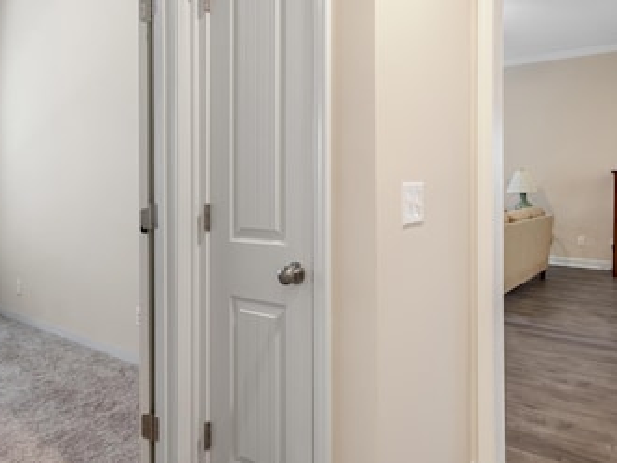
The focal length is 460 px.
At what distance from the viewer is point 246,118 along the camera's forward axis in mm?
1534

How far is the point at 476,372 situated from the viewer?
181cm

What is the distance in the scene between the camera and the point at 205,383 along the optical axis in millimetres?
1768

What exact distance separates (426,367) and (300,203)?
2.22 feet

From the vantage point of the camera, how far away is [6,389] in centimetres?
324

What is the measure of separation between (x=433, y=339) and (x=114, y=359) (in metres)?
2.70

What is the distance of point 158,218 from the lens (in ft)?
5.74

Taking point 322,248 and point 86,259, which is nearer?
point 322,248

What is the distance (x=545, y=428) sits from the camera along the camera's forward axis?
7.41 ft

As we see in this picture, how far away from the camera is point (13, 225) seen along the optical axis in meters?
4.63

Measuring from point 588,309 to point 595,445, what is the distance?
2.43m

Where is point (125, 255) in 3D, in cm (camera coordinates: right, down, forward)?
(-116, 13, 338)

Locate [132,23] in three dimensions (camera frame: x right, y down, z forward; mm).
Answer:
(-1108, -1375, 3106)

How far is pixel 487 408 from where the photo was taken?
70.8 inches

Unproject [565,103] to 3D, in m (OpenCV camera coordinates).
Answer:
(3.66, -1.81, 5.83)

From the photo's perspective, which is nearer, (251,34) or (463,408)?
(251,34)

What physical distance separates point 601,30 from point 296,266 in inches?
213

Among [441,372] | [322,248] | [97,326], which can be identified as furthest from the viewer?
[97,326]

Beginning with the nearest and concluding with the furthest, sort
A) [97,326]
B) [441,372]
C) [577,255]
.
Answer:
[441,372]
[97,326]
[577,255]

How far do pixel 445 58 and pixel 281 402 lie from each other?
125 cm

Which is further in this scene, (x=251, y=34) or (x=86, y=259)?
(x=86, y=259)

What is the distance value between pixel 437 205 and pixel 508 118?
5784 millimetres

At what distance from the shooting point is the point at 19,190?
449 centimetres
